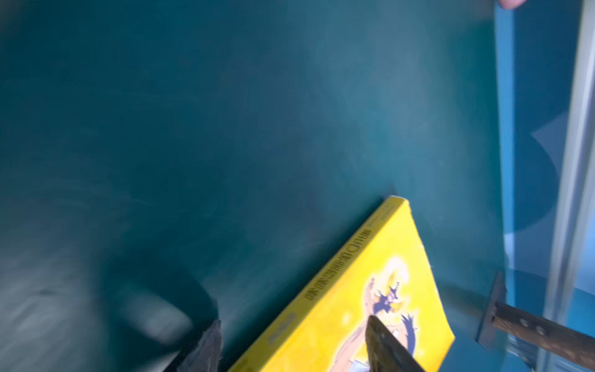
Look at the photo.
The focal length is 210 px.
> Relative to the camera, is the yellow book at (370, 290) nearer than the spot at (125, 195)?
No
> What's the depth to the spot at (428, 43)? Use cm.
Approximately 16.5 cm.
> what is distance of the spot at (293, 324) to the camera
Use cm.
It's about 10.7 cm away.
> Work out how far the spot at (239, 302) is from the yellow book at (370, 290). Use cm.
Around 8.2 cm.
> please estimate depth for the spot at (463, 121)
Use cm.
Somewhere near 22.1 cm.
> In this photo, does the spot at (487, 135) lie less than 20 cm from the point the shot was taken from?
No
